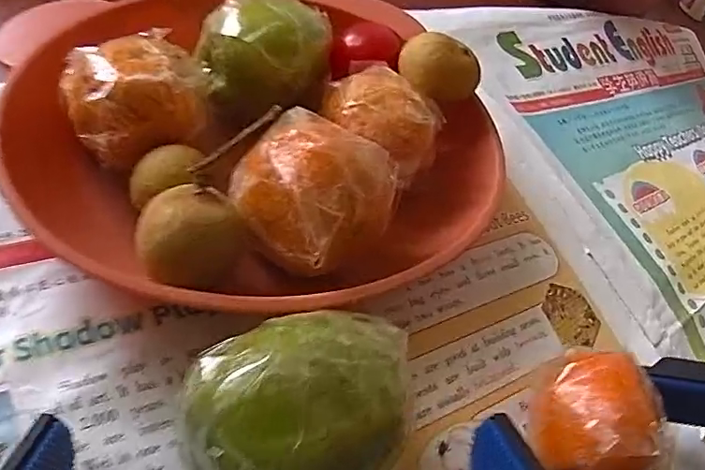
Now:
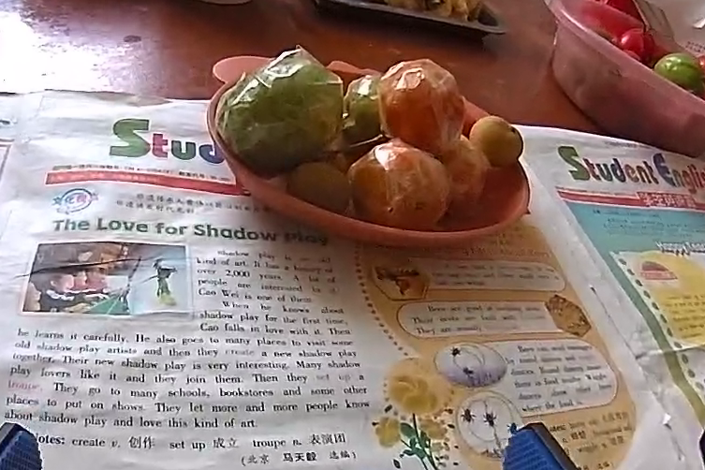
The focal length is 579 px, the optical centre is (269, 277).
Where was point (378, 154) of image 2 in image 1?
[278, 157]
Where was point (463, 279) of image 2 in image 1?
[431, 304]
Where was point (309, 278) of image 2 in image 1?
hidden
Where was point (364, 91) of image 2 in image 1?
[231, 29]
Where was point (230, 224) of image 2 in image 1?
[67, 318]
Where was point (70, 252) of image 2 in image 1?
out of view
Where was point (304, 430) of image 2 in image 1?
out of view
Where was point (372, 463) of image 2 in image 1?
out of view
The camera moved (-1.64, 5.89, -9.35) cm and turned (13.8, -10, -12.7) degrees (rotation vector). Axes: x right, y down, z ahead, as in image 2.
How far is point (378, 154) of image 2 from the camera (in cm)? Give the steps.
Match in image 1: (278, 157)
Lens distortion: small
Without the rotation = (278, 157) rotated by (-13.8, 10, 12.7) degrees = (390, 313)
Disparity in y = 313 - 154 = 159 px
Pixels from centre = 313 - 277 = 36 px
Depth = (focal length * move down - pixels from centre * move ahead) / disparity = (579 * 5.89 - 36 * (-9.35)) / 159 = (3410.31 - (-336.6)) / 159 = 3746.91 / 159 = 23.6 cm
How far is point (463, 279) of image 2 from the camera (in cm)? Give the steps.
Match in image 1: (431, 304)
Lens distortion: too large to triangulate
Depth ≈ 24.3 cm
